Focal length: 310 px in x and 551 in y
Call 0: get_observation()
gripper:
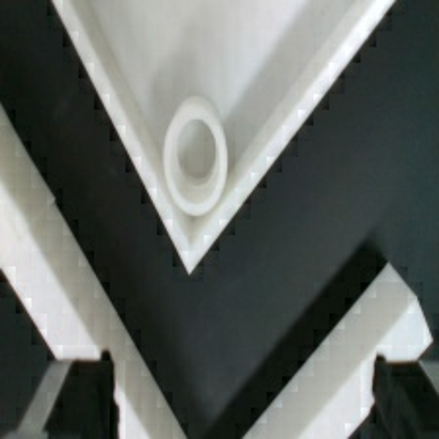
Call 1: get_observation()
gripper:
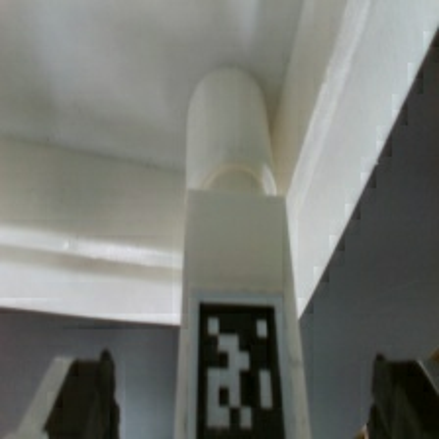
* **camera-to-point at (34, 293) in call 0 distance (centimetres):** 18.8
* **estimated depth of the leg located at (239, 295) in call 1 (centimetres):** 8.3
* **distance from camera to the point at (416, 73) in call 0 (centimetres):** 19.1
